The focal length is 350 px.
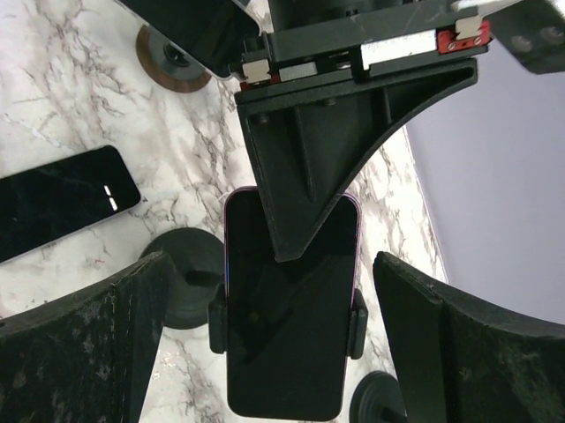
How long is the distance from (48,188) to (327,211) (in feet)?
0.95

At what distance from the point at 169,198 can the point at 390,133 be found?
0.30 meters

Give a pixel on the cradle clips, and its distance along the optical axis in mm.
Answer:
(217, 322), 192 mm

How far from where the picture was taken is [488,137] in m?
0.56

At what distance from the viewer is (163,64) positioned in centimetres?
40.2

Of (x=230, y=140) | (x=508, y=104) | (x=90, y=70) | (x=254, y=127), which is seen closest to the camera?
(x=254, y=127)

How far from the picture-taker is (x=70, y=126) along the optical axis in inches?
13.67

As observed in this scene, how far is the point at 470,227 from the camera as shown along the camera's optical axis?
2.063ft

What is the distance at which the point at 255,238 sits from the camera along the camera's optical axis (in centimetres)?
18.2

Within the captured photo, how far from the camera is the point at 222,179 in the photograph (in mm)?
434

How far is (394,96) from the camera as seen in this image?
145mm

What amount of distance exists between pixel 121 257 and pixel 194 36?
240mm

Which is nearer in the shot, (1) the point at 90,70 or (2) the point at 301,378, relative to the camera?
(2) the point at 301,378

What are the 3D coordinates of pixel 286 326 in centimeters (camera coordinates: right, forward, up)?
(0.1, 19.4, -6.3)

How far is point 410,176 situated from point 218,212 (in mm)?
401

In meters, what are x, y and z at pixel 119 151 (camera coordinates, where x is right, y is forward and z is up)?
(-0.179, 0.371, 0.068)

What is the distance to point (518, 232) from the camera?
56.6cm

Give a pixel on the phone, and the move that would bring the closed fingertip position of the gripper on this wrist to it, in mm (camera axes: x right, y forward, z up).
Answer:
(291, 370), offset (10, 53, -72)

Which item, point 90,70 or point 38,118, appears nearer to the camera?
point 38,118
